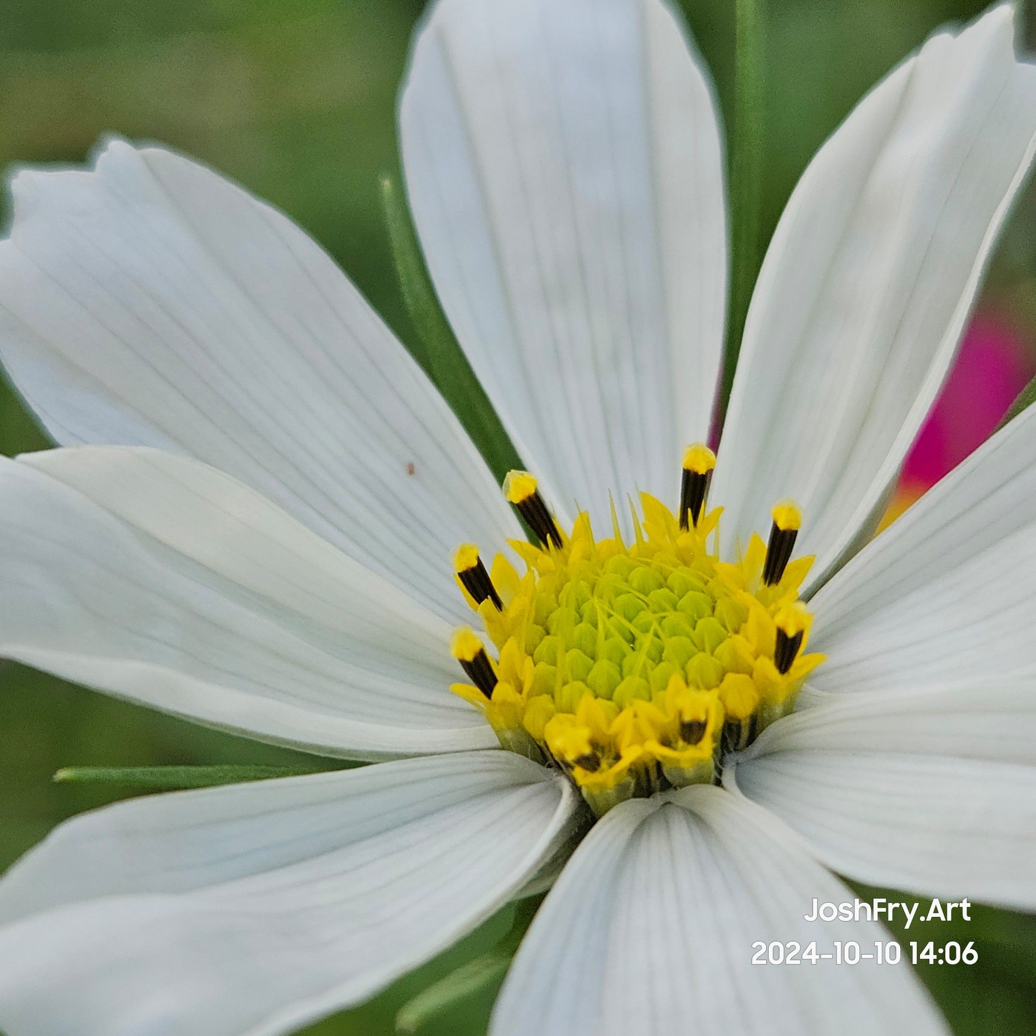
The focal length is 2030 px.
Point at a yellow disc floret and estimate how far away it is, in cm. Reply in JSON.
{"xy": [637, 648], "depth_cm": 6.7}
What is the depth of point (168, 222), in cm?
7.1
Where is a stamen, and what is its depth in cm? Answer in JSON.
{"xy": [695, 483], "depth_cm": 7.1}
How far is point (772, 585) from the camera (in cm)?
6.9
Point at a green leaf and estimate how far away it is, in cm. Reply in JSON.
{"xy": [441, 340], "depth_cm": 7.2}
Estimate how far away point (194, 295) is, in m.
0.071
